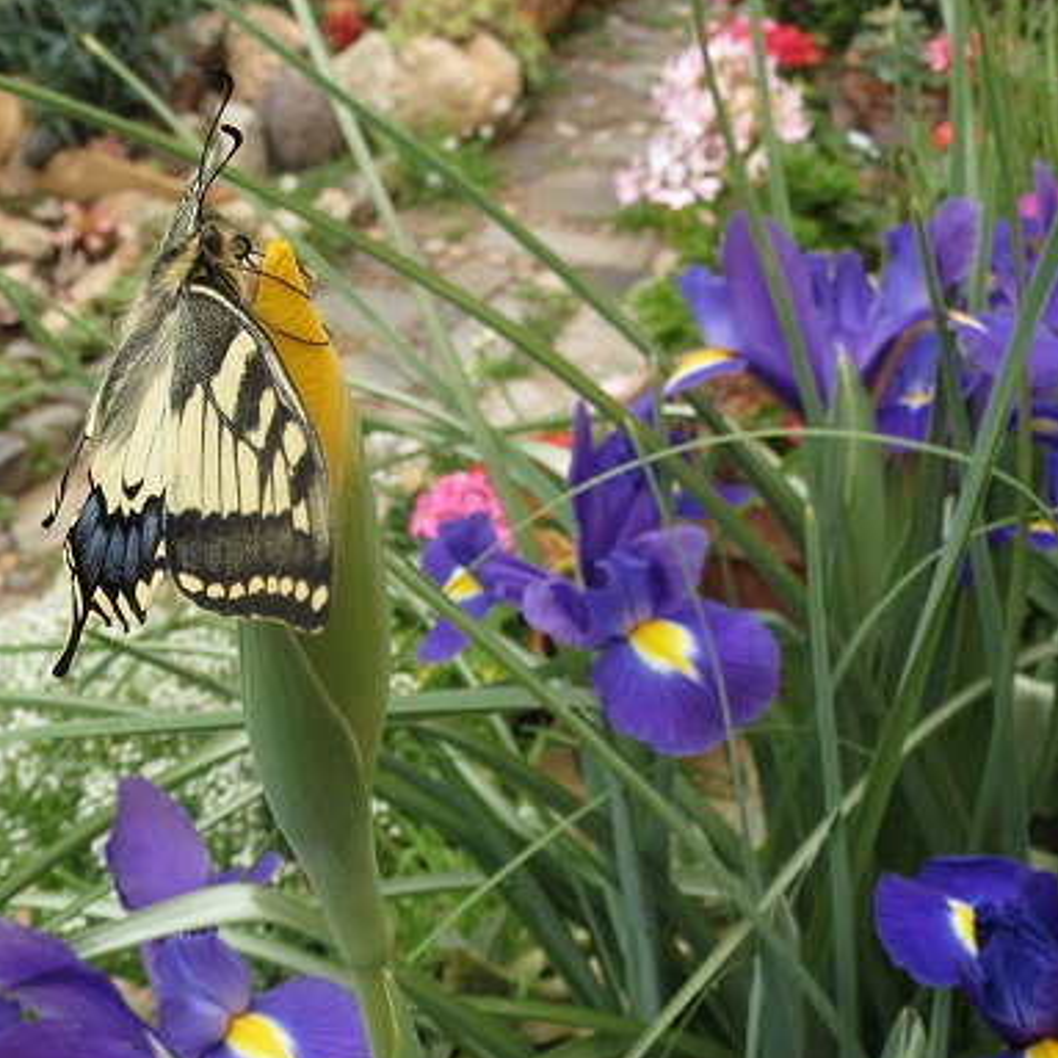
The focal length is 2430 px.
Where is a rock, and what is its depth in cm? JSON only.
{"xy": [106, 178], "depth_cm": 181.9}
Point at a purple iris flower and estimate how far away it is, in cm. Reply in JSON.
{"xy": [650, 611], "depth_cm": 46.5}
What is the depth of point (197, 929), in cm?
38.1
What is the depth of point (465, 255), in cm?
165.1
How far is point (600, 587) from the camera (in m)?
0.47
